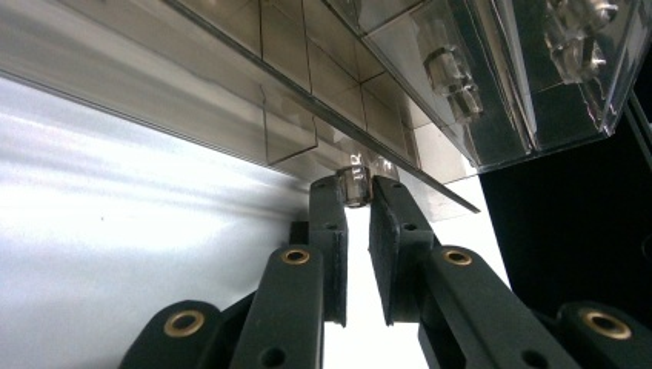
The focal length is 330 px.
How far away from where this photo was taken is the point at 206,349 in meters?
0.05

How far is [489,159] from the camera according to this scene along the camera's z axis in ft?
0.60

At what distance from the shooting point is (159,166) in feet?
0.25

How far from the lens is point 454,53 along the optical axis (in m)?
0.10

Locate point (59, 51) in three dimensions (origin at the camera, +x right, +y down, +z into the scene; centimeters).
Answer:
(-5.2, -2.6, 6.5)

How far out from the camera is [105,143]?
0.07 meters

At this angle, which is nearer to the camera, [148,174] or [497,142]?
[148,174]

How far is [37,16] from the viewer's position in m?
0.06

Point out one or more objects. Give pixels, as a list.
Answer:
- little clear drawer knob (354,180)

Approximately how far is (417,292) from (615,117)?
0.470ft

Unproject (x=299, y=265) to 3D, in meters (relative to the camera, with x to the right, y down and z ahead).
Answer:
(-0.005, 0.016, 0.065)

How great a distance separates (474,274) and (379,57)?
0.06 metres

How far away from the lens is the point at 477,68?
10.4cm

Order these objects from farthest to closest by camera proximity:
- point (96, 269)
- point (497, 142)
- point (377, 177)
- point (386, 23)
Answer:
point (497, 142), point (377, 177), point (386, 23), point (96, 269)

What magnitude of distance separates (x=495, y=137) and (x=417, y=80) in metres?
0.09

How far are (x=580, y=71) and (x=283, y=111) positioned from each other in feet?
0.28

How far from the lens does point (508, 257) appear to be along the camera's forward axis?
475mm

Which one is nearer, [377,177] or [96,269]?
[96,269]
